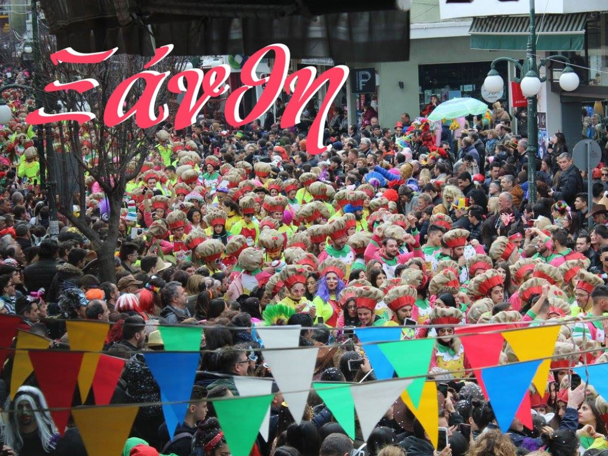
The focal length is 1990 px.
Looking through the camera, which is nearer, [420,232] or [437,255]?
[437,255]

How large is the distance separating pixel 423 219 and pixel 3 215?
859 cm

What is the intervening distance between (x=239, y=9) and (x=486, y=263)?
6.15 metres

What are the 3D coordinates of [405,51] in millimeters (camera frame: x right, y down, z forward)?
(790, -1372, 15441)

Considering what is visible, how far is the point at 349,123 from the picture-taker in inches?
3071

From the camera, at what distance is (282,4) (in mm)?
16191

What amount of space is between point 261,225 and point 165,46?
13439 mm

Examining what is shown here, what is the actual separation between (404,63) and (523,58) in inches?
485

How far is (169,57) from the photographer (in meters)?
33.0

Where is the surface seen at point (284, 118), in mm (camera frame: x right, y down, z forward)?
(-160, -887, 16080)

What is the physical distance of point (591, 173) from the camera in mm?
28568

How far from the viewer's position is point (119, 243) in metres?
31.8

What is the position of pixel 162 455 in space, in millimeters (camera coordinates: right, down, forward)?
(-921, 1483, 12957)

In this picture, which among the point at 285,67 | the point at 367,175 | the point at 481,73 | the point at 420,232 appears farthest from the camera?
the point at 481,73

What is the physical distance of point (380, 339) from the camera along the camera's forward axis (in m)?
14.4

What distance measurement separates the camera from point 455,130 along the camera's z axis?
175 ft

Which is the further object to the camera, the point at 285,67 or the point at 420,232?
the point at 420,232

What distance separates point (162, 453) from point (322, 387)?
2.47 metres

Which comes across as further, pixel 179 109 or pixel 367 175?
pixel 367 175

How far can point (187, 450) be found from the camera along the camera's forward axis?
535 inches

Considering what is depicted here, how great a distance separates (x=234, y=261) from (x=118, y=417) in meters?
15.4

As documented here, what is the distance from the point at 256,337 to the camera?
1792 cm

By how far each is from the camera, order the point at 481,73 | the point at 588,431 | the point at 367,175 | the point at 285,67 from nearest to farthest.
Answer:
1. the point at 588,431
2. the point at 285,67
3. the point at 367,175
4. the point at 481,73
